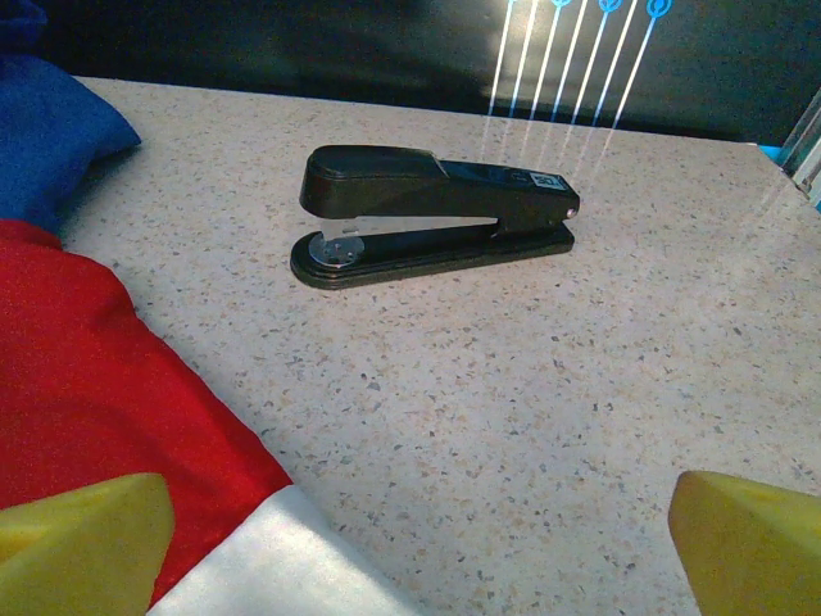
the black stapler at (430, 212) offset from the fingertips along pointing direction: 17cm
